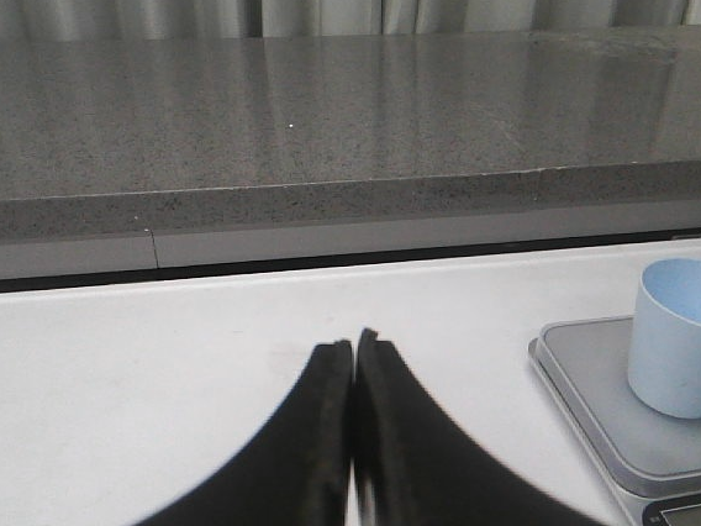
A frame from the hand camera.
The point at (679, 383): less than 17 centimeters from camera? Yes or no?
no
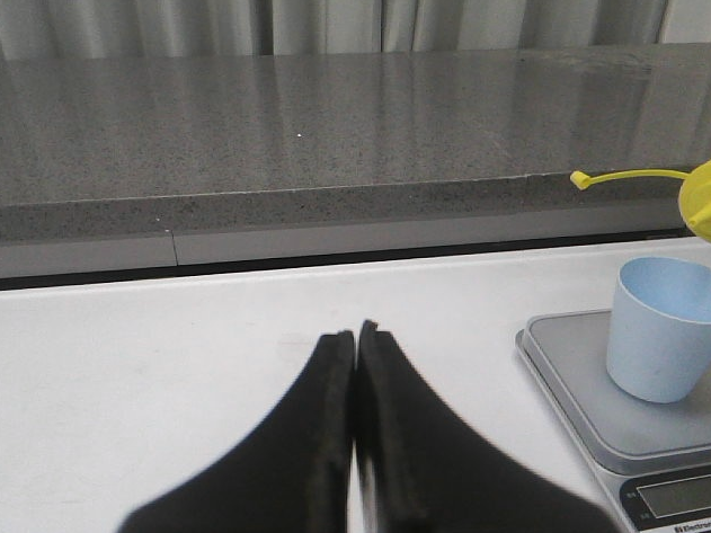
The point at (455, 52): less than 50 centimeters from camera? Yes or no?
no
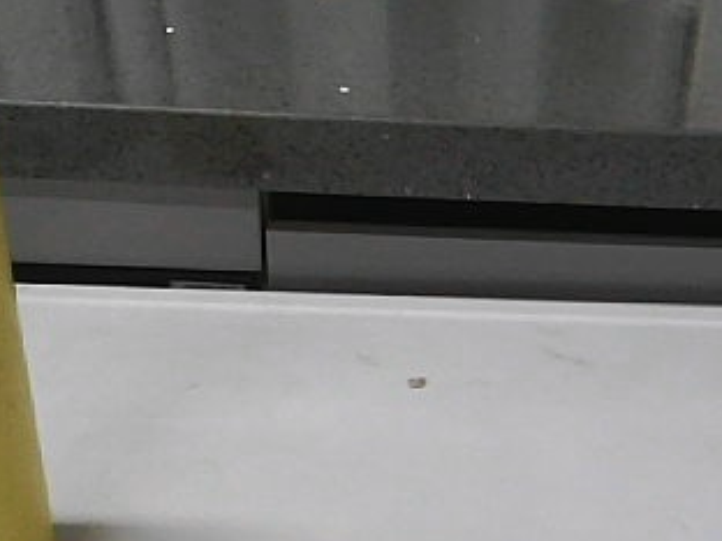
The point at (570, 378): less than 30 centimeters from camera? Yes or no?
no
